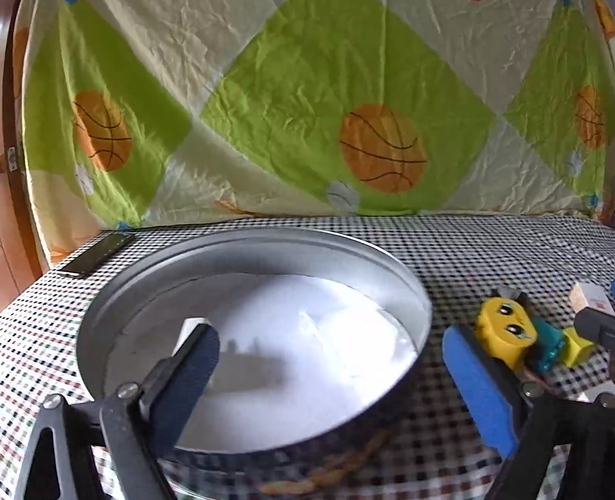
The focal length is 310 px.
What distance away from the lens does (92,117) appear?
41.1 cm

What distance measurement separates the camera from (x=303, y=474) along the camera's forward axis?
113 millimetres

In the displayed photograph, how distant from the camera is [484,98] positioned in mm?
431

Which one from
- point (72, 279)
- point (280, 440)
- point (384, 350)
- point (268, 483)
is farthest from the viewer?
point (72, 279)

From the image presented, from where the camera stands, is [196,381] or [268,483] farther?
[268,483]

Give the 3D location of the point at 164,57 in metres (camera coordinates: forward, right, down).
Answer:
(0.390, -0.247, -0.318)

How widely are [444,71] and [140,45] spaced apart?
53.0 centimetres

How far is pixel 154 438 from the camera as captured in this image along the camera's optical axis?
6.0 cm

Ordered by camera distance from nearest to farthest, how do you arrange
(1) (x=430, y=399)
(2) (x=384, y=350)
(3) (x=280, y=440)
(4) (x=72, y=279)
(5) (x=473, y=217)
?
(3) (x=280, y=440)
(1) (x=430, y=399)
(2) (x=384, y=350)
(4) (x=72, y=279)
(5) (x=473, y=217)

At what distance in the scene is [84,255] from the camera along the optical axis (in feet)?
1.378

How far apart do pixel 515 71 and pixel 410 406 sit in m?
0.598

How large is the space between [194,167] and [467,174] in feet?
1.635

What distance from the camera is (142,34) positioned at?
364 millimetres

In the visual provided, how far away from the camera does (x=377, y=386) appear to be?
7.84 inches

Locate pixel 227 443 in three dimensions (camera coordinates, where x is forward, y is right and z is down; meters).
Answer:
(0.160, -0.053, 0.123)

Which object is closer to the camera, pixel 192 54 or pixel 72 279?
pixel 72 279

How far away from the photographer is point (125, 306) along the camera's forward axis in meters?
0.249

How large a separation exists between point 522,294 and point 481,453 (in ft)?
0.549

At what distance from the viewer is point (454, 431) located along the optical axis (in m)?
0.158

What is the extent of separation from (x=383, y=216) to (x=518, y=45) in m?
0.458

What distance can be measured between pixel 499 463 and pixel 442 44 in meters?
0.566

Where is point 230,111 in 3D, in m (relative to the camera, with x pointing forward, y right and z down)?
(0.443, -0.128, -0.223)

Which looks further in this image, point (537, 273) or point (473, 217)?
point (473, 217)
